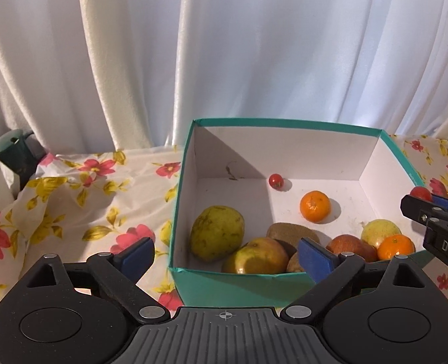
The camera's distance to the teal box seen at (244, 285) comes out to 7 inches.
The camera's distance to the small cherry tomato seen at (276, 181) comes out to 15 inches.
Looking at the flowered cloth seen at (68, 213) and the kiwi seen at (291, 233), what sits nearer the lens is the kiwi.
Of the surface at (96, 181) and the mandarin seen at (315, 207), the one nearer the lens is the mandarin seen at (315, 207).
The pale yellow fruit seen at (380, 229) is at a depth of 10 inches.
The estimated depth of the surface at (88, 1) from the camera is 8 inches.
